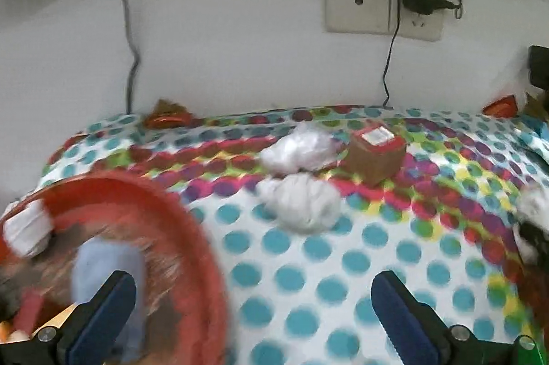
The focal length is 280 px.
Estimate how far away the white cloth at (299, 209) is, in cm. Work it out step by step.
True size ≈ 4.6 cm
Edge pixels: (299, 173), (299, 231)
Size in the image = 231 − 173 = 58 px
Distance = focal length × true size / size in the image = 280 × 4.6 / 58 = 22.2 cm
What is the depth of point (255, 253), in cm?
23.3
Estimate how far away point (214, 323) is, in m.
0.156
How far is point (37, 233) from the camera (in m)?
0.231
